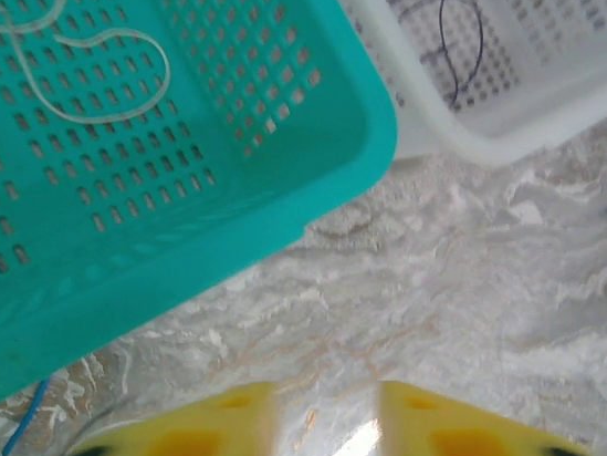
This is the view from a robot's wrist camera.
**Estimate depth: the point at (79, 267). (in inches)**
8.3

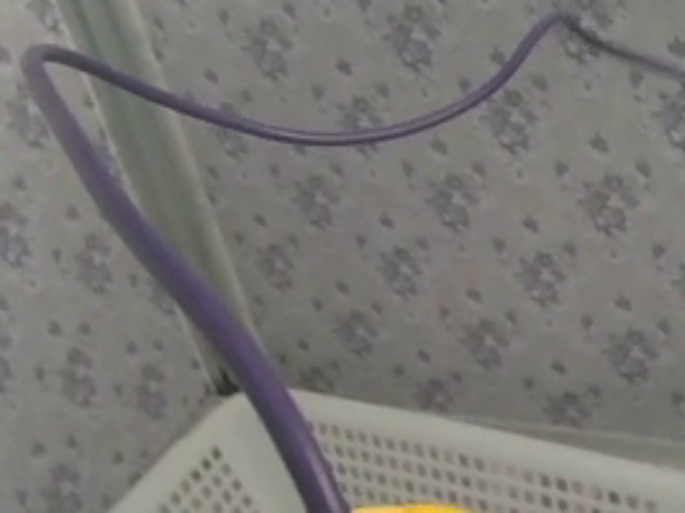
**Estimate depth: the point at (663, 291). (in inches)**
27.3

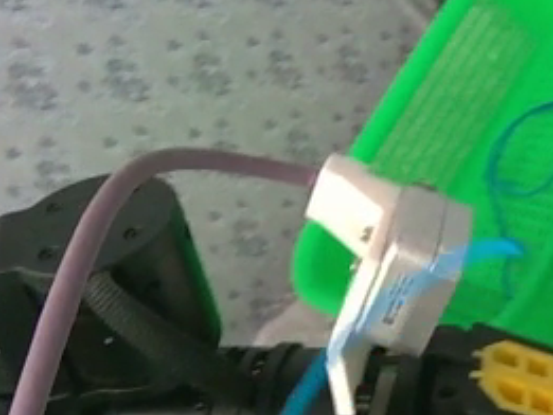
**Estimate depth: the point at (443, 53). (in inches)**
27.3

